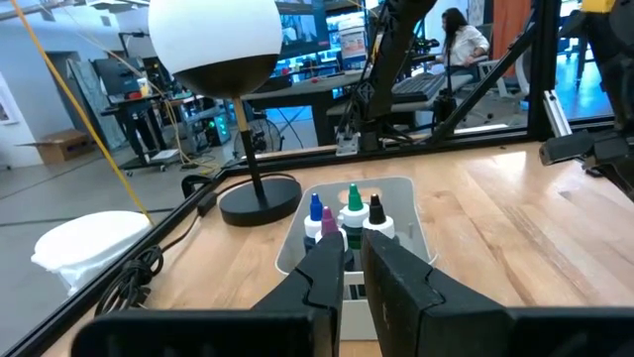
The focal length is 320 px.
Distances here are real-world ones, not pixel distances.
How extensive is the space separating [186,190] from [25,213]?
11.781ft

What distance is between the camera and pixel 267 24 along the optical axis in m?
0.47

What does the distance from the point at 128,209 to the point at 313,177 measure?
273.1 centimetres

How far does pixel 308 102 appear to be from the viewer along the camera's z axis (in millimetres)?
1182

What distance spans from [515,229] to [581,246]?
0.07m

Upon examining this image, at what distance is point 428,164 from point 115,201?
3271 millimetres

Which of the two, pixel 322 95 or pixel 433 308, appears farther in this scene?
pixel 322 95

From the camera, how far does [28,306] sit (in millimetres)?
1738

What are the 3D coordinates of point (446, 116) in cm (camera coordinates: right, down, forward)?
(32.0, -16.5, 80.8)

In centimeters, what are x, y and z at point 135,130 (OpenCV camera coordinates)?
(-221.0, -61.5, 382.0)

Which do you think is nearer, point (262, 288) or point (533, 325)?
point (533, 325)

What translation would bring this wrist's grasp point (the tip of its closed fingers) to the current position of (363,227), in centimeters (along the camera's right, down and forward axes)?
(3.1, 2.4, 19.1)

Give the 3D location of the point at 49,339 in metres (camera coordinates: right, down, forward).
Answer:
(-0.296, 0.172, 0.347)

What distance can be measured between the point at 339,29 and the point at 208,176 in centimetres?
114.7

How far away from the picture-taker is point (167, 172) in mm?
3802

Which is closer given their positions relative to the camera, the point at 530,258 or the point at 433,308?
the point at 433,308

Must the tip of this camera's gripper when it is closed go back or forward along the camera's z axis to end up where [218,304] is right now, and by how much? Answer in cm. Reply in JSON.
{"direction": "forward", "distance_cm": 26.0}

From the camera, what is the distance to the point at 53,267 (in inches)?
40.65

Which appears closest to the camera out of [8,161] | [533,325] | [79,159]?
[533,325]

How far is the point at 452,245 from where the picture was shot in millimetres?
402

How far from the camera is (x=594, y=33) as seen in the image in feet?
0.96

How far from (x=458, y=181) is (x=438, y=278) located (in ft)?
1.79

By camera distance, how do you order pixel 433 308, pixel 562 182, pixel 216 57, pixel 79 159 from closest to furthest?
1. pixel 433 308
2. pixel 216 57
3. pixel 562 182
4. pixel 79 159

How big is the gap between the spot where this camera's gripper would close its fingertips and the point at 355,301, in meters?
0.18

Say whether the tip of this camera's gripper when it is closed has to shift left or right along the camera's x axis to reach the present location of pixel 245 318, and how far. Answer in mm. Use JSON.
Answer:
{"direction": "left", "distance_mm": 18}

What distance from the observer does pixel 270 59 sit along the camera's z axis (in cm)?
49.4

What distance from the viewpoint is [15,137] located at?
4485 mm
